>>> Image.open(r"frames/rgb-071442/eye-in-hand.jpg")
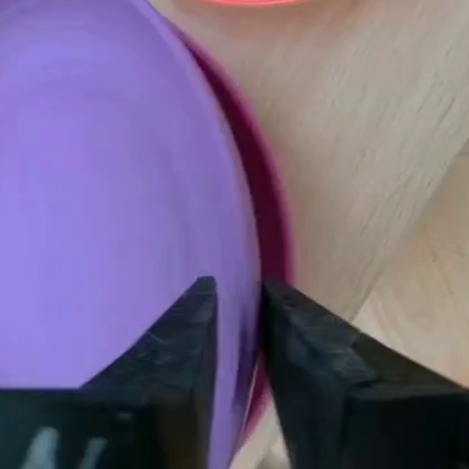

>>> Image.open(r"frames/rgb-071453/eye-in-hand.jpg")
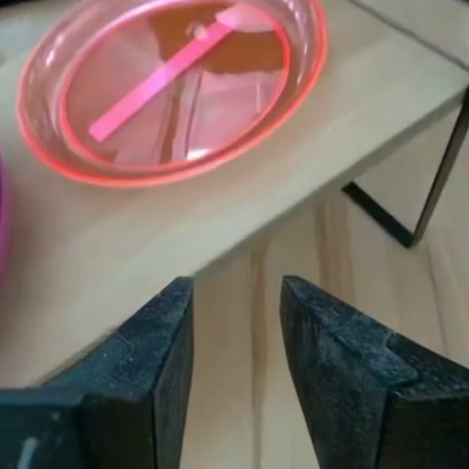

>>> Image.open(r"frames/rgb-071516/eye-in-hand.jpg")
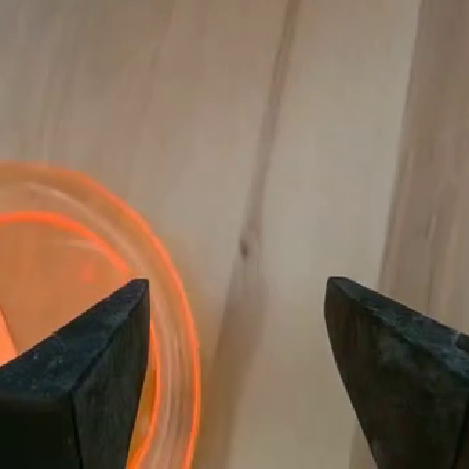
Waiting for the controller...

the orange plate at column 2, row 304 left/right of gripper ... left
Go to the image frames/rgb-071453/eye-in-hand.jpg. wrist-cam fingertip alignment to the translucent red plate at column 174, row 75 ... left by 0.023 meters, up by 0.050 meters
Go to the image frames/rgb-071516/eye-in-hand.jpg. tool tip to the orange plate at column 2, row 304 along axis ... 0.054 meters
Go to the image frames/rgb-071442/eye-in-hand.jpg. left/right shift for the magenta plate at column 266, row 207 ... right by 0.012 meters
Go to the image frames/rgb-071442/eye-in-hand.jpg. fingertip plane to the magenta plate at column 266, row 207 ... 0.041 meters
